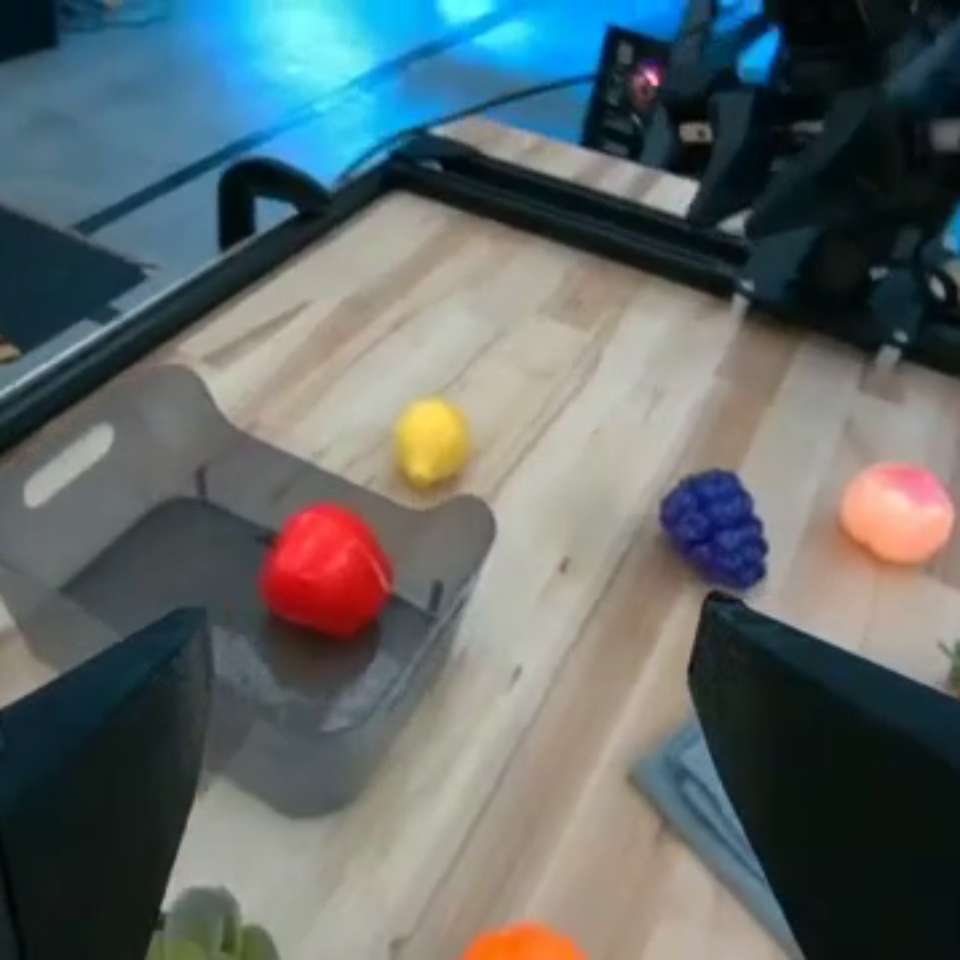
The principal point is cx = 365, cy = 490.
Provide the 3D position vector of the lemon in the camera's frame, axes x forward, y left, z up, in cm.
(47.1, -3.5, 2.9)
